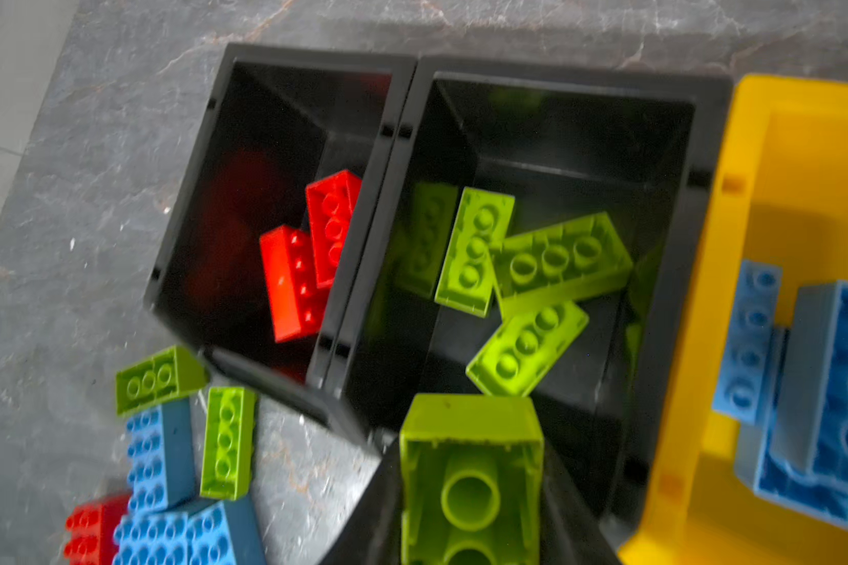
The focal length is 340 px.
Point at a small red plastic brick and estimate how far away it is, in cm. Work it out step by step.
Location: (298, 301)
Edges: (287, 226), (304, 336)
Size in the image = sqrt((304 - 287)^2 + (336 - 226)^2) = 111 px
Real size: about 6.6 cm
Distance from the camera = focal length * real size / size in the image = 340 * 6.6 / 111 = 20.2 cm
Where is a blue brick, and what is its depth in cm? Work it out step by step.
Location: (759, 282)
Edges: (734, 418), (764, 265)
Size in the image = sqrt((764 - 734)^2 + (418 - 265)^2) = 156 px
Real size: about 6.1 cm
Distance from the camera = focal length * real size / size in the image = 340 * 6.1 / 156 = 13.3 cm
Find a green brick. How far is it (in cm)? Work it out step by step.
Location: (483, 218)
Edges: (459, 310), (488, 192)
Size in the image = sqrt((488 - 459)^2 + (310 - 192)^2) = 122 px
Real size: about 6.5 cm
Distance from the camera = focal length * real size / size in the image = 340 * 6.5 / 122 = 18.1 cm
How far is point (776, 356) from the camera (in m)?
0.14
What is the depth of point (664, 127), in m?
0.13
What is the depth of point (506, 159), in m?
0.21
